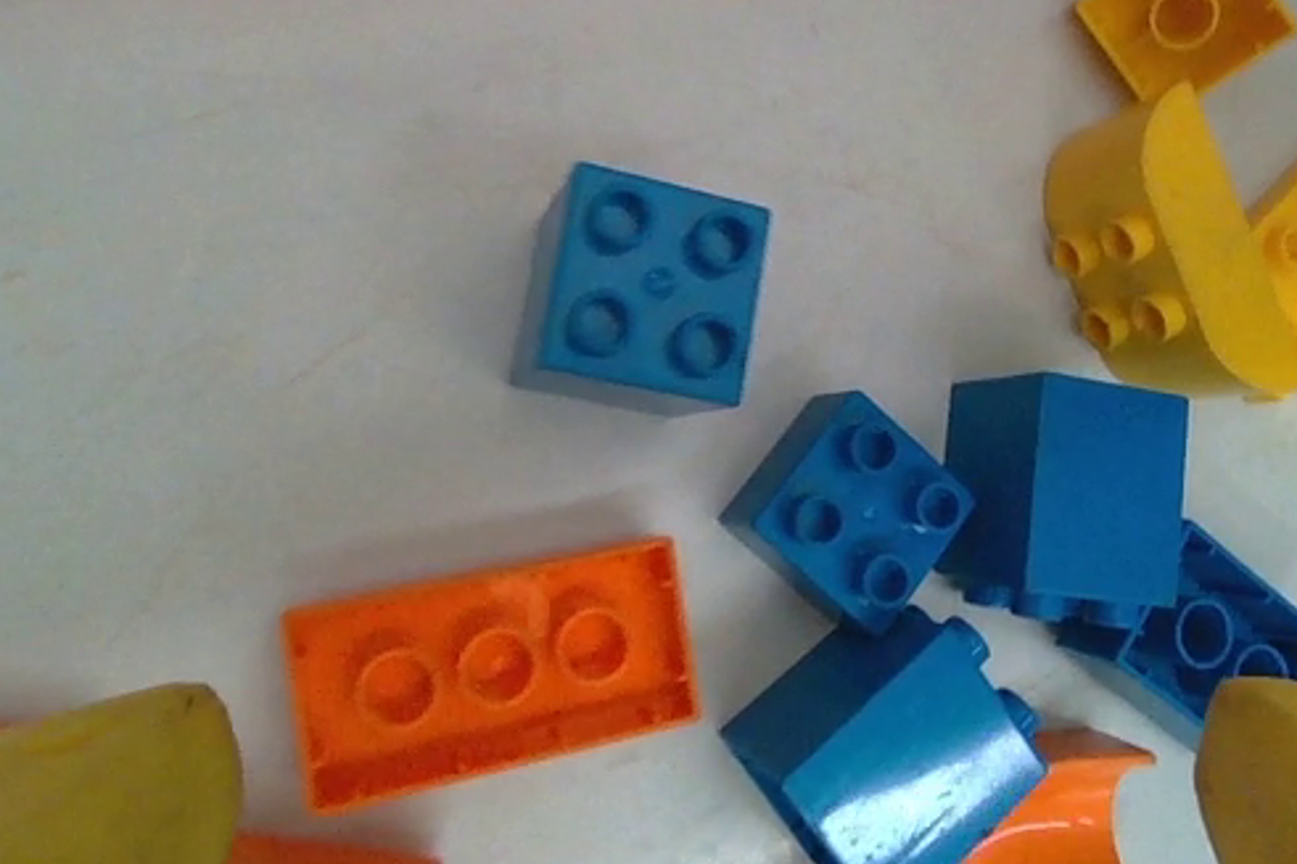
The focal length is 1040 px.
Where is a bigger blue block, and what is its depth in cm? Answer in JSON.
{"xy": [1229, 627], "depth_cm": 19.9}
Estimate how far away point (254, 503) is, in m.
0.171
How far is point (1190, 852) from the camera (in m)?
0.216
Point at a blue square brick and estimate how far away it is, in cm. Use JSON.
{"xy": [1071, 463], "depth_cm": 18.1}
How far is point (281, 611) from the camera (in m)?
0.171
